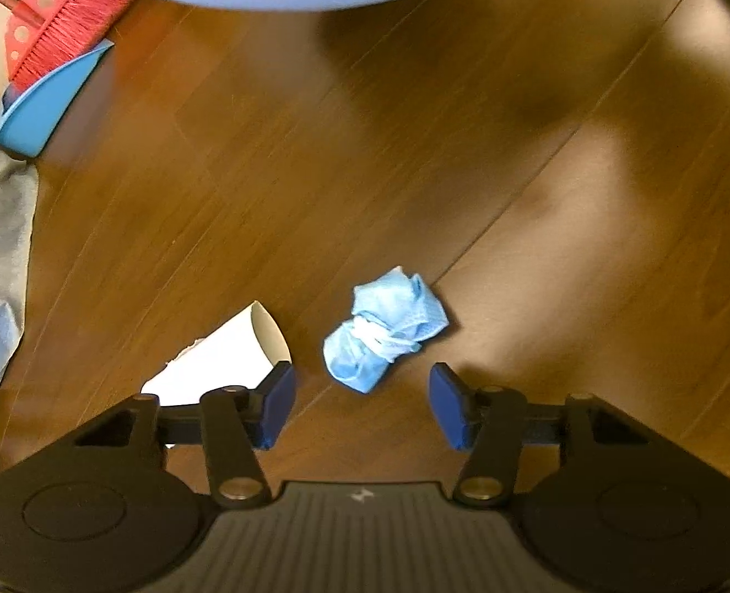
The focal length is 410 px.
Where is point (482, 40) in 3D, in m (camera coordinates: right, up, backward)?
(0.069, 0.149, -0.205)

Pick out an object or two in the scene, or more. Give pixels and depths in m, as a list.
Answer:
- red broom (65,31): 0.440 m
- crumpled blue mask (384,331): 0.184 m
- wood floor (428,141): 0.210 m
- blue dustpan (48,108): 0.466 m
- white tube (230,356): 0.208 m

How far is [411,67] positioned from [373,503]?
0.765 ft

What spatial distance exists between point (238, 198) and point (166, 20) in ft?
1.091

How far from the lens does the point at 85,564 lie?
1.65 inches

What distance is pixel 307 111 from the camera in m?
0.249

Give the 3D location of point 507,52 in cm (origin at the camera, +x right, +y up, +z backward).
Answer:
(8.0, 13.7, -19.8)

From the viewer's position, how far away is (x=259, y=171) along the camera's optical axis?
25.7 cm

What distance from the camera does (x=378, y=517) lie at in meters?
0.062

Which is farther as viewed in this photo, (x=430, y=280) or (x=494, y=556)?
(x=430, y=280)

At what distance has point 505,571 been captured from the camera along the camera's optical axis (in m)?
0.048

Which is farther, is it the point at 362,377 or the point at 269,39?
the point at 269,39

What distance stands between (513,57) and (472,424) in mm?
200

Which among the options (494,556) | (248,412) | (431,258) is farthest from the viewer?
(431,258)

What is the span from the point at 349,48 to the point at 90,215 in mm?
304

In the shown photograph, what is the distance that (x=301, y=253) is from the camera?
23.2 cm

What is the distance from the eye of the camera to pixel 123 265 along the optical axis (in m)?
0.309

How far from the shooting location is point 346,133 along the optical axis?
0.765ft
